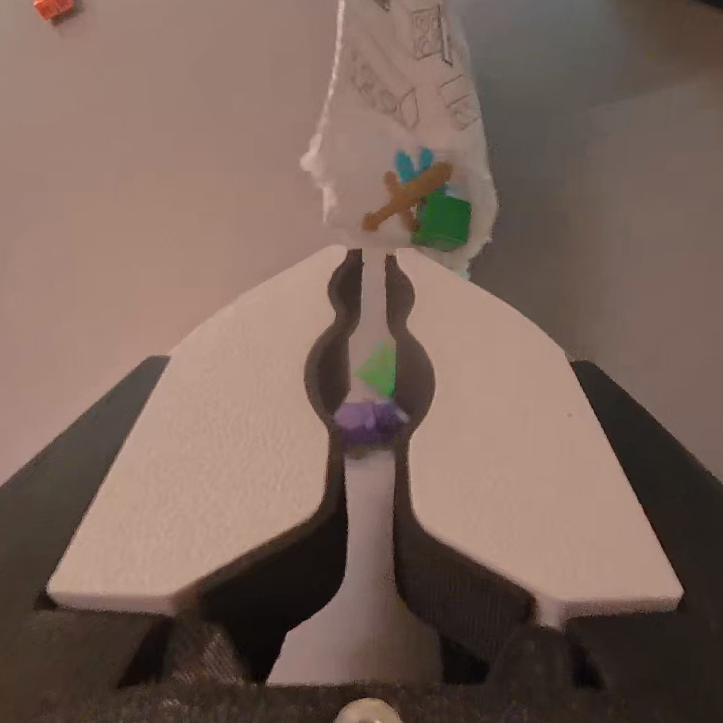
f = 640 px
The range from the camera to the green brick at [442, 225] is 0.134 m.
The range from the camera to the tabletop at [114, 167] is 0.241 m.
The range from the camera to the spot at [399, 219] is 0.131 m.
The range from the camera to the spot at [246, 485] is 0.077 m.
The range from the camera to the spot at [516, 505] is 0.074 m.
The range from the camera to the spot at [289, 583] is 0.072 m.
